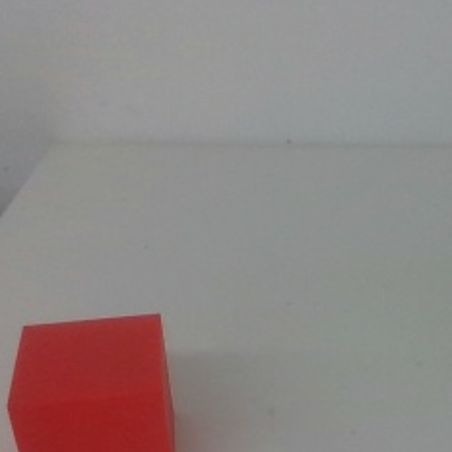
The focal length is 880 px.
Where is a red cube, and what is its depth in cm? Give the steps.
Location: (90, 388)
Edges: (11, 422), (171, 402)
Span in the image = √((171 - 11)² + (422 - 402)²) = 161 px
Real span ≈ 5.4 cm
Distance from the camera = focal length × real span / span in the image = 880 × 5.4 / 161 = 29.5 cm
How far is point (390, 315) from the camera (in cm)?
44.8
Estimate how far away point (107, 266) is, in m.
0.49
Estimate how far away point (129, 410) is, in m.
0.31
